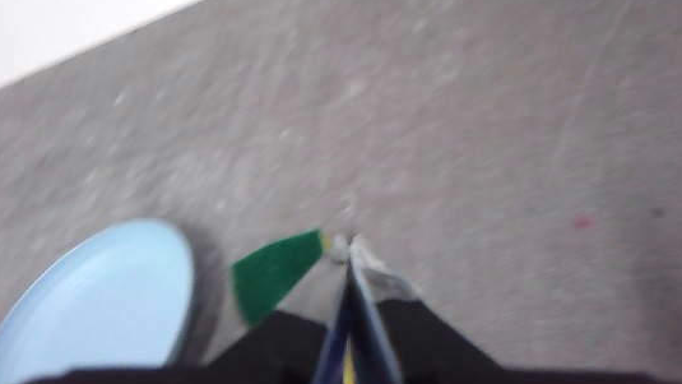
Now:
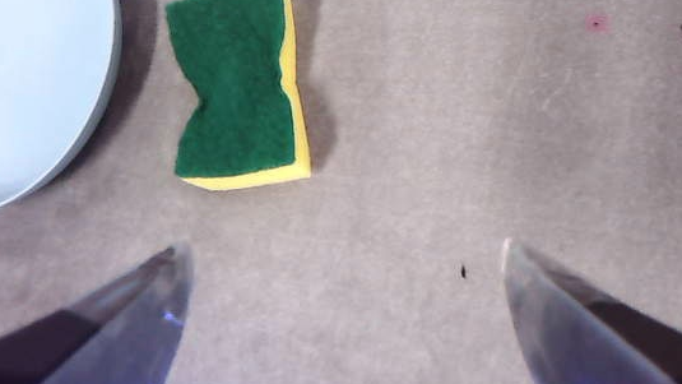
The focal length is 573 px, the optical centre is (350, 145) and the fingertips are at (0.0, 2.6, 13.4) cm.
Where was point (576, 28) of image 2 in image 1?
[565, 231]
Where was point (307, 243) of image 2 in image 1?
out of view
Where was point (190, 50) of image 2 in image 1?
[248, 292]
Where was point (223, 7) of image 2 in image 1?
[275, 255]
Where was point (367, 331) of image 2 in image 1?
out of view
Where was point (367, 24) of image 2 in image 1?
[394, 259]
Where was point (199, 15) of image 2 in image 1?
[256, 266]
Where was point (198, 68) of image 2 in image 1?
[255, 303]
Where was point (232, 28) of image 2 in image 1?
[282, 270]
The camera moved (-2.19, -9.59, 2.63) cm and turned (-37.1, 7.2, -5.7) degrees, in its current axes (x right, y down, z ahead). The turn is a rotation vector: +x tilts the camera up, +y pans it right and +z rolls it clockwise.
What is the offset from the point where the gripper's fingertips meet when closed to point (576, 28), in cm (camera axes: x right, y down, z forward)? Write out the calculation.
Same point in image 1: (565, 231)
Lens distortion: small
Corrected for the turn = (565, 231) rotated by (37.1, -7.2, 5.7) degrees = (513, -142)
Disparity in y = -142 − 28 = -170 px
Pixels from centre = -142 − 145 = -287 px
Depth = (focal length × move down − pixels from centre × move ahead) / disparity = (573 × (-9.59) − (-287) × 2.63) / (-170) = (-5495.07 − (-754.81)) / (-170) = -4740.26 / (-170) = 27.9 cm
Right of the camera = (x − centre x) × depth / focal length = (576 − 350) × 27.9 / 573 = 11.0 cm
Down from the camera = (y − centre y) × depth / focal length = (28 − 145) × 27.9 / 573 = -5.7 cm
From the fingertips = (right, down, depth) − fingertips = (11.0, -5.7, 27.9) − (0.0, 2.6, 13.4) = (11.0, -8.3, 14.5) cm
Is that point where the fingertips would close? no
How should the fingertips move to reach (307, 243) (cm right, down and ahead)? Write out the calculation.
Same point in image 1: out of view, so can't triangulate
Depth by eye ≈ 29.9 cm
Right of the camera = (x − centre x) × depth / focal length = (307 − 350) × 29.9 / 573 = -2.2 cm
Down from the camera = (y − centre y) × depth / focal length = (243 − 145) × 29.9 / 573 = 5.1 cm
From the fingertips = (right, down, depth) − fingertips = (-2.2, 5.1, 29.9) − (0.0, 2.6, 13.4) = (-2.2, 2.5, 16.5) cm
Is that point where the fingertips would close? no
